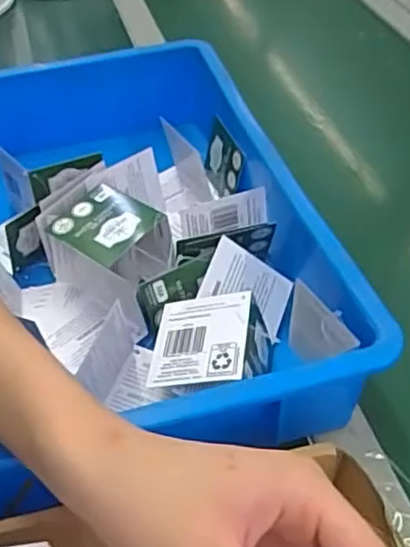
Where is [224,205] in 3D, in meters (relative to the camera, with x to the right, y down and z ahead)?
(0.015, -0.052, 0.493)

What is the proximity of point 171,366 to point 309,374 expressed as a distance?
3.74 inches

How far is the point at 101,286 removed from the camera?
1.652 ft

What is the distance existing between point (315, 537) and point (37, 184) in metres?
0.370

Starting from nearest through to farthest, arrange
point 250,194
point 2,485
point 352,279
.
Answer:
point 2,485
point 352,279
point 250,194

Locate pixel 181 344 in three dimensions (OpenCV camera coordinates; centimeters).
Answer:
(-1.6, 4.7, 42.7)

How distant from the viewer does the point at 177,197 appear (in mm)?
600

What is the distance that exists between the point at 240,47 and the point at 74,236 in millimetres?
1435

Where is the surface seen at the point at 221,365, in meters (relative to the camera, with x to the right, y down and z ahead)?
(0.010, 0.056, 0.394)

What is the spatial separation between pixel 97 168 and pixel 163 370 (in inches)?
7.79

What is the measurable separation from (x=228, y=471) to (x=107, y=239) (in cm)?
25.0

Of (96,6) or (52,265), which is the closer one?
(52,265)

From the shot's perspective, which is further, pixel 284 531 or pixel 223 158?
pixel 223 158

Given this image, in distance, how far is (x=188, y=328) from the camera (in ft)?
1.403

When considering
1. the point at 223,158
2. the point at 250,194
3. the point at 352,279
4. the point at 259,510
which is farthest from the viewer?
the point at 223,158

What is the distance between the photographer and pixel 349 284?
0.403 metres

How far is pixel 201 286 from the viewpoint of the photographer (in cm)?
45.4

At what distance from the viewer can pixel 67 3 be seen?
944mm

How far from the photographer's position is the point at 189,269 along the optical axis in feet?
1.496

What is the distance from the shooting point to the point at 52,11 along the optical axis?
0.946m

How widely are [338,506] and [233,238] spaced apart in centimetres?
25.2

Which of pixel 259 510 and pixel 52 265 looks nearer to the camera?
pixel 259 510

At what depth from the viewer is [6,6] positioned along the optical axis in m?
0.902
